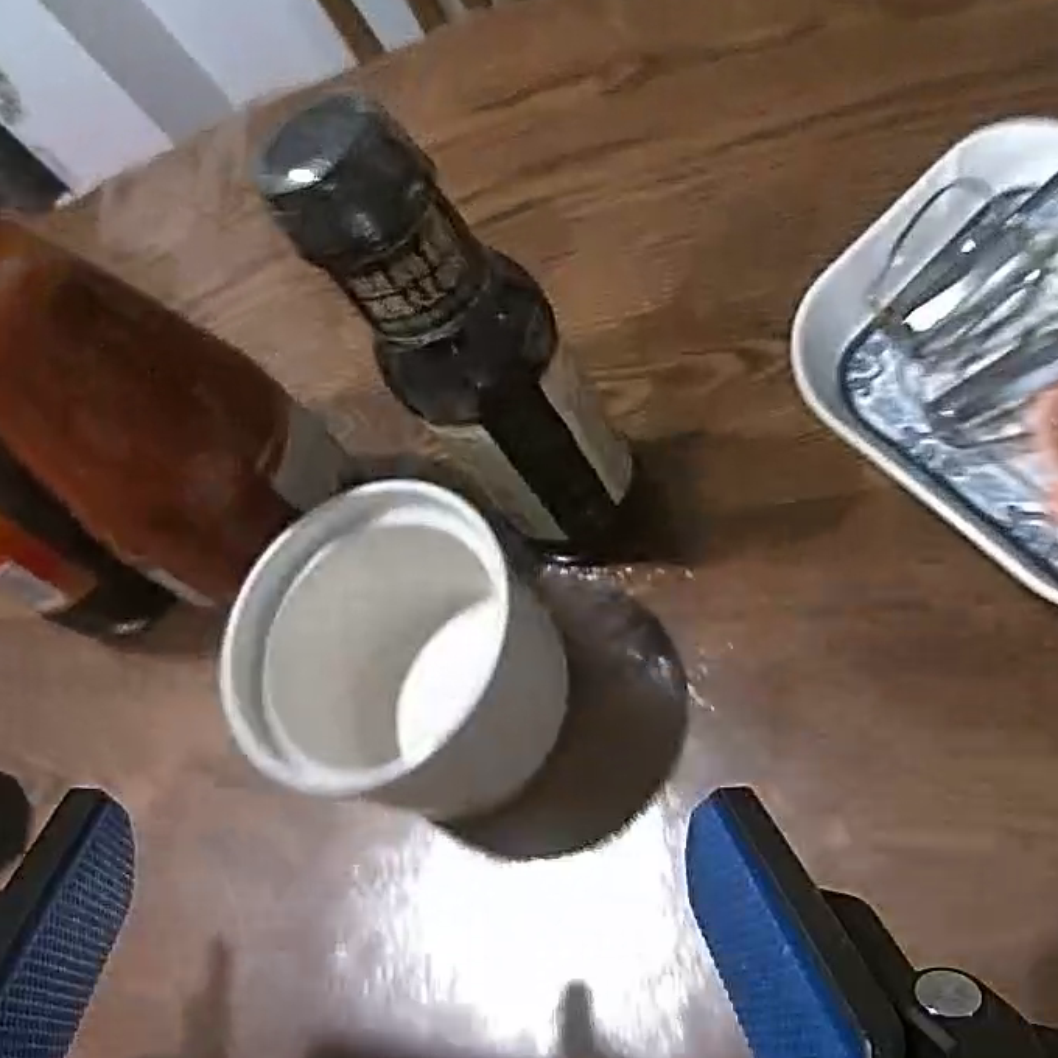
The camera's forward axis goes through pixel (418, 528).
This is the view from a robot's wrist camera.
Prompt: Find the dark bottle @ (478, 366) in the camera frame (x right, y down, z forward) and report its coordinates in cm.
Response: (1.5, -4.3, 22.2)

